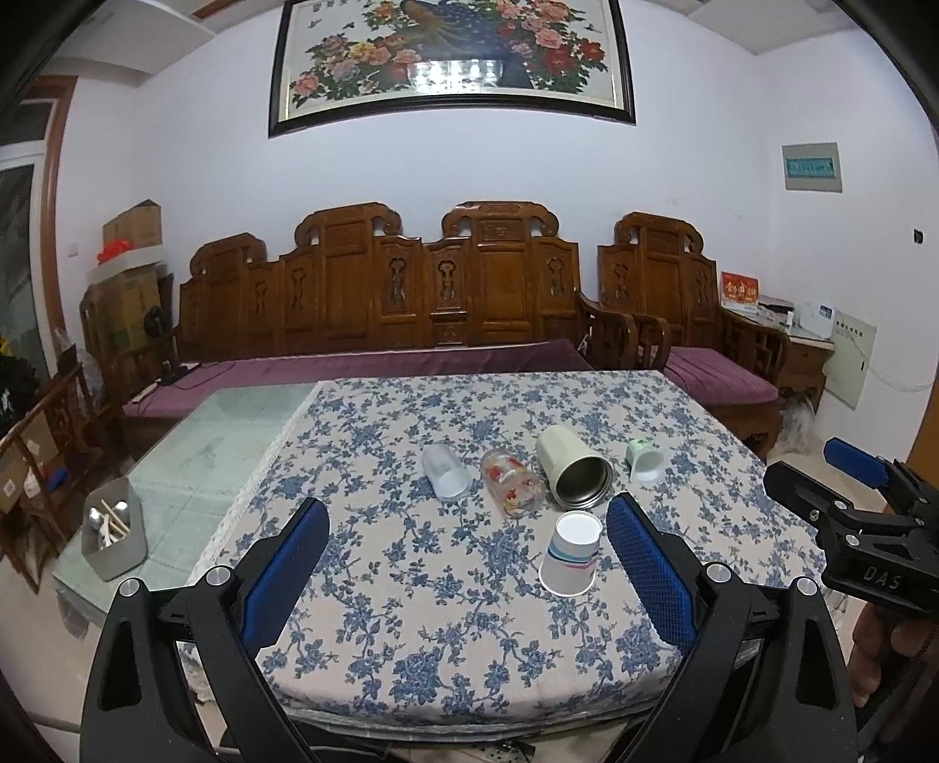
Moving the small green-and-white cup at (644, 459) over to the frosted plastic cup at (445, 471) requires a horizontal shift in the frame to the left.
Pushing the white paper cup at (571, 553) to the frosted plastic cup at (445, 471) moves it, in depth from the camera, farther
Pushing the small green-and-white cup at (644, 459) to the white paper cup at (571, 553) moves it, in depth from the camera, closer
